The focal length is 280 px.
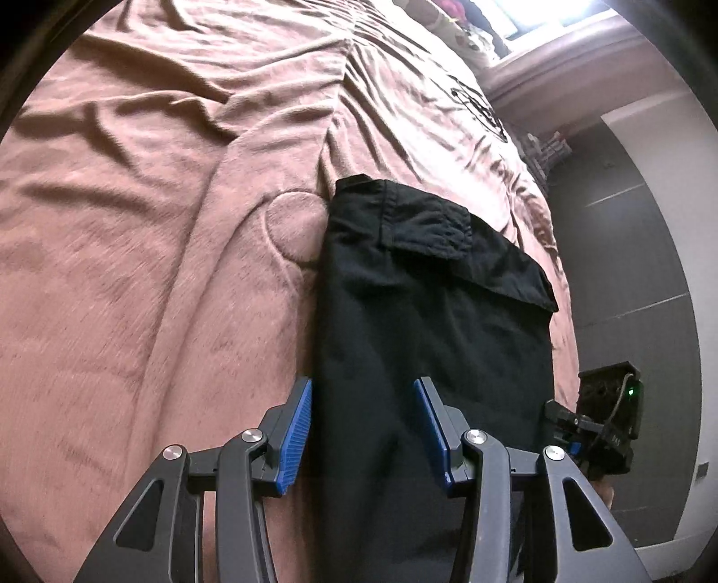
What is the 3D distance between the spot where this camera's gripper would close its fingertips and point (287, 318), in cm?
4.7

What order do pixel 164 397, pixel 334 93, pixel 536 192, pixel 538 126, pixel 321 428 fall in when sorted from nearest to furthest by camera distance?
pixel 164 397 → pixel 321 428 → pixel 334 93 → pixel 536 192 → pixel 538 126

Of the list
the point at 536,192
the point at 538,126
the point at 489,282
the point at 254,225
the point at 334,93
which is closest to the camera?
the point at 254,225

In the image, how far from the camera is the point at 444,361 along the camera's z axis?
0.477 ft

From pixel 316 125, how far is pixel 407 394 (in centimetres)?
20.5

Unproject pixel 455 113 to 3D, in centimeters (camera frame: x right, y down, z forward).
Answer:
(17.2, -35.6, 38.2)

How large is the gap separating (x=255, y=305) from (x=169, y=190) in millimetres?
76

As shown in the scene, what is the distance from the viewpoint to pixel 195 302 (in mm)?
98

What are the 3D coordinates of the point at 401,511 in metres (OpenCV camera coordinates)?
(0.020, 0.096, 0.105)

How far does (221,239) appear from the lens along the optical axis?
112 millimetres

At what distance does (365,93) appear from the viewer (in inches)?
9.36

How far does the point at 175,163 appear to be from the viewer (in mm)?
106

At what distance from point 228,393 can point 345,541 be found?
0.086 meters

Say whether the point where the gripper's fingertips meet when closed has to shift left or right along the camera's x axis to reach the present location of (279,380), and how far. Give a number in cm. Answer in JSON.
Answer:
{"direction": "left", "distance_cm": 3.7}

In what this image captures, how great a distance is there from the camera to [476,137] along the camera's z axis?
0.411 m

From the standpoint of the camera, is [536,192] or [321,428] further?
[536,192]

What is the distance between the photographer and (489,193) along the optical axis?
0.391 m

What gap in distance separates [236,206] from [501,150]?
2.085 feet

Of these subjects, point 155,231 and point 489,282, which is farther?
point 489,282

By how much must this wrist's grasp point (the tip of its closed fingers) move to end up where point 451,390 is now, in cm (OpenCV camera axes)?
(5.1, 1.0, 1.4)

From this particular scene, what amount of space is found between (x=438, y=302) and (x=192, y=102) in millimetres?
195

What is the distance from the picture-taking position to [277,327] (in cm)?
12.8

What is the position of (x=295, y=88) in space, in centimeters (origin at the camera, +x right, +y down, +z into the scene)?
(-5.3, -18.5, 16.9)

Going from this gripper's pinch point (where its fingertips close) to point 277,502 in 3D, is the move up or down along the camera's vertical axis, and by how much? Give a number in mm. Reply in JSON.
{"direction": "down", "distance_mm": 52}

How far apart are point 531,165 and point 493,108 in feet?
1.324

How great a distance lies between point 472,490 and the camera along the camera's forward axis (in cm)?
5.6

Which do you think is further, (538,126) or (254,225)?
(538,126)
